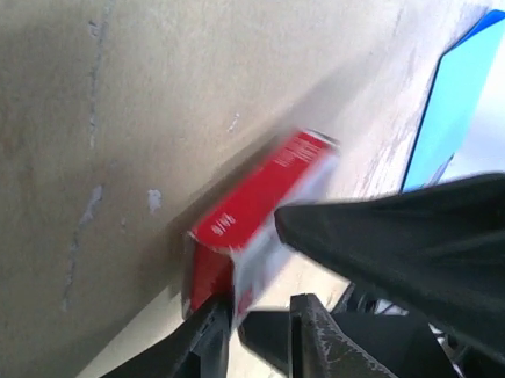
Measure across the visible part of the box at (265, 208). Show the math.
Real span ≈ 7.8 cm
Endpoints: (184, 315), (322, 136)
Apparent span = sqrt((322 - 184)^2 + (315 - 136)^2) = 226 px
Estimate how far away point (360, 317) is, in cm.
18.1
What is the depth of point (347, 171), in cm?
28.4
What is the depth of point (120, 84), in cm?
10.2
